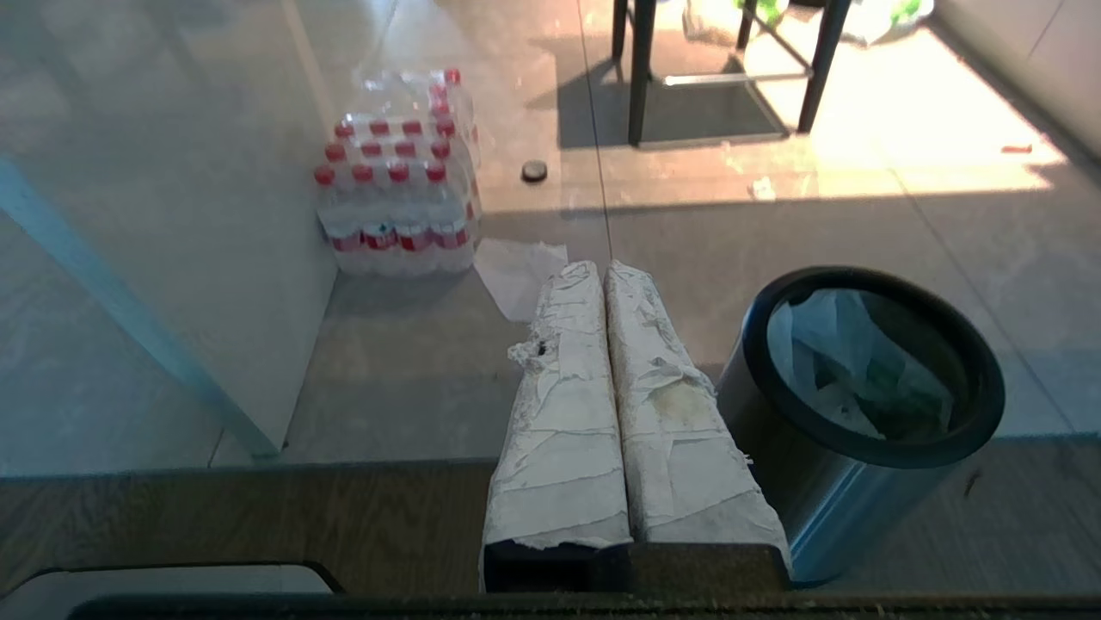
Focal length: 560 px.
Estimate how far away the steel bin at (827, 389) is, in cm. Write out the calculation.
Physical size: about 21.6 cm
Endpoints: (753, 302), (920, 498)
Size in pixels = sqrt((920 - 753)^2 + (498 - 302)^2) = 257 px
Depth = focal length * physical size / size in pixels = 560 * 21.6 / 257 = 47.1 cm
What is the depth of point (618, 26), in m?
1.487
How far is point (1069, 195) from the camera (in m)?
1.107
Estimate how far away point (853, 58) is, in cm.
149.8
